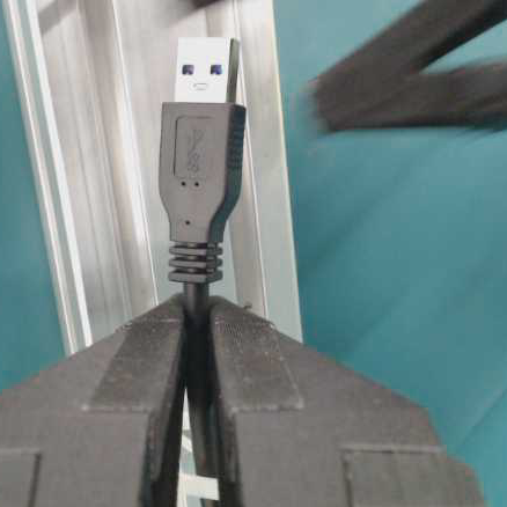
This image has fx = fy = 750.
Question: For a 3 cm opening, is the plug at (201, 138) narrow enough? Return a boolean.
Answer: true

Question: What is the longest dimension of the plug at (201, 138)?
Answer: 42 mm

